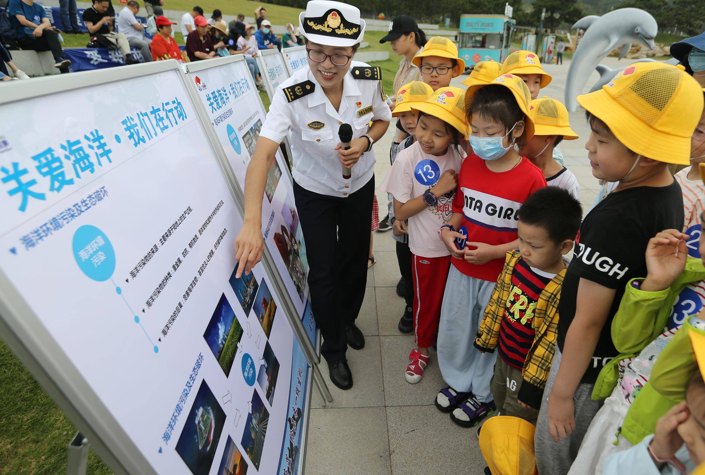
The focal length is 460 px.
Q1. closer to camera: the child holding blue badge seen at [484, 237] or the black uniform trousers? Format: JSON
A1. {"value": "child holding blue badge"}

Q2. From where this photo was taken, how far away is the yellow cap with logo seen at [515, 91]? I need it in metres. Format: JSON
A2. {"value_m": 1.70}

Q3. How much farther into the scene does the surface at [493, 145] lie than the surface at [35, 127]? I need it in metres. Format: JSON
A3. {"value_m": 0.74}

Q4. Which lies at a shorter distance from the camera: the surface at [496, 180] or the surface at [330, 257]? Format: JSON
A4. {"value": "surface at [496, 180]"}

